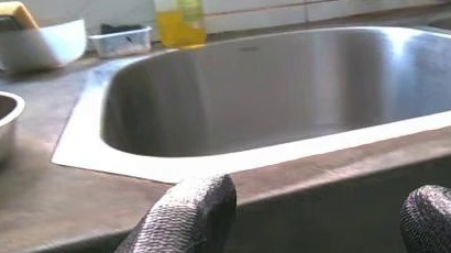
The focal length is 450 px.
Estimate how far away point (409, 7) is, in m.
0.83
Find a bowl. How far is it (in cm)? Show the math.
Position in the image: (47, 47)
Edge pixels: (29, 29), (34, 70)
Span in the image = √((34 − 29)² + (70 − 29)²) = 41 px
Physical span ≈ 5.3 cm
Distance from the camera = focal length × physical span ÷ span in the image = 450 × 5.3 ÷ 41 = 58.2 cm
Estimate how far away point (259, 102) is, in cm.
72.5
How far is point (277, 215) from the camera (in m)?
0.22
